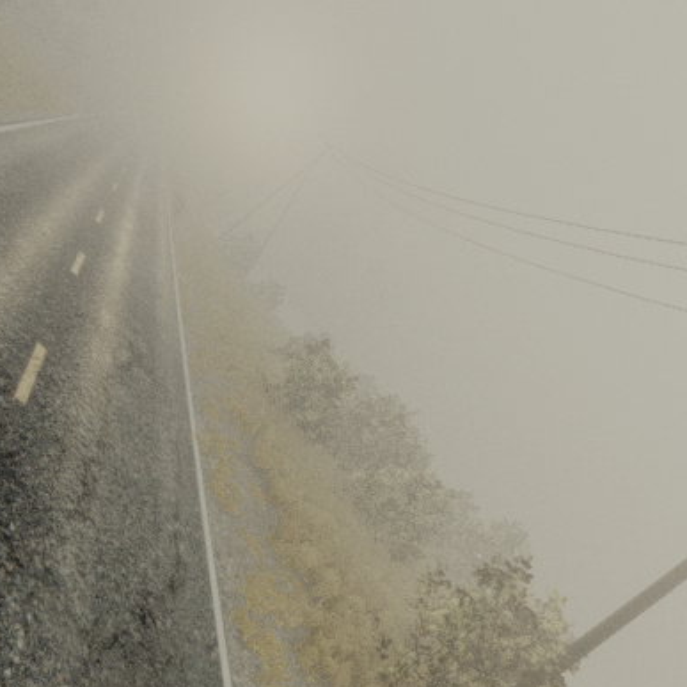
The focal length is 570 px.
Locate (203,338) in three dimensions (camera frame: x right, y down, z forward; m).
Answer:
(-4.78, -0.18, 18.87)

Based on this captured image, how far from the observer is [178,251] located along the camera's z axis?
27.8m

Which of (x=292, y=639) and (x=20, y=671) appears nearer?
(x=20, y=671)

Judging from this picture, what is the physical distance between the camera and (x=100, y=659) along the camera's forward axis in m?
5.23

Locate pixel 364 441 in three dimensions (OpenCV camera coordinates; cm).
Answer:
(71, 357, 2086)

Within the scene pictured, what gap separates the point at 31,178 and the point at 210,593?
12.4 m

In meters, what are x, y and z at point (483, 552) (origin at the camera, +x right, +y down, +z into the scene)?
(5.54, 8.41, 23.30)

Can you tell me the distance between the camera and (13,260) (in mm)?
9968

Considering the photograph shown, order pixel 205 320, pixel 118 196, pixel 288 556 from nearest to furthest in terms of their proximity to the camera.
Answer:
pixel 288 556 → pixel 205 320 → pixel 118 196

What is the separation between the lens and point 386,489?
18479 mm

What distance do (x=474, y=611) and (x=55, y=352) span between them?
28.8ft

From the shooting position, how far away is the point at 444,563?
25002mm

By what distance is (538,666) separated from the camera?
10293mm

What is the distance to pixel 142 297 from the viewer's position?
50.8 ft

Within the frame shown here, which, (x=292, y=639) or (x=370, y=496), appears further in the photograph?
(x=370, y=496)

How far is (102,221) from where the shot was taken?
1776cm

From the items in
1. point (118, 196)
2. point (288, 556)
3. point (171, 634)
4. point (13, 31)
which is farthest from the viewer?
point (13, 31)

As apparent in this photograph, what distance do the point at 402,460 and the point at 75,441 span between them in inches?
630

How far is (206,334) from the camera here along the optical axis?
19.5 meters

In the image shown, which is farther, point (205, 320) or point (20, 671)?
point (205, 320)

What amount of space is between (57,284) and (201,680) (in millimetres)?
7841

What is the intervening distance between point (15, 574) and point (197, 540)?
146 inches
